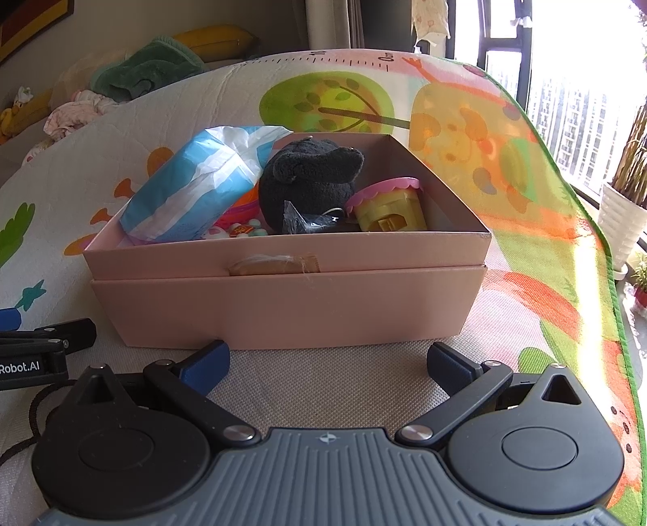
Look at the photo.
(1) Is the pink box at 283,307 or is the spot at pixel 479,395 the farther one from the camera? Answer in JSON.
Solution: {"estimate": "pink box at 283,307"}
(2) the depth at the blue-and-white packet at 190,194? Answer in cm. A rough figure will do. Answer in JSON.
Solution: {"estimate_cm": 13}
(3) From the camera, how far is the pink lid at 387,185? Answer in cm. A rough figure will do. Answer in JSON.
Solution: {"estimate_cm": 18}
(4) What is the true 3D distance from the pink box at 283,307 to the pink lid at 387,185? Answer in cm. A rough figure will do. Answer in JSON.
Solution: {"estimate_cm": 10}
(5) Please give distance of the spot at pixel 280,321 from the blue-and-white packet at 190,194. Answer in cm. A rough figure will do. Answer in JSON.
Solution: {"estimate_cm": 7}
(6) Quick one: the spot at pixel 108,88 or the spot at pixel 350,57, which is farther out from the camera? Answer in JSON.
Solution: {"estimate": "spot at pixel 108,88"}
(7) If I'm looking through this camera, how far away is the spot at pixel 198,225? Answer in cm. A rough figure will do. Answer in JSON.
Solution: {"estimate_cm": 14}
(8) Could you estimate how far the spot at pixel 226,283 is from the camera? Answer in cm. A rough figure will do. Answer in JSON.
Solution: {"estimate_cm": 13}
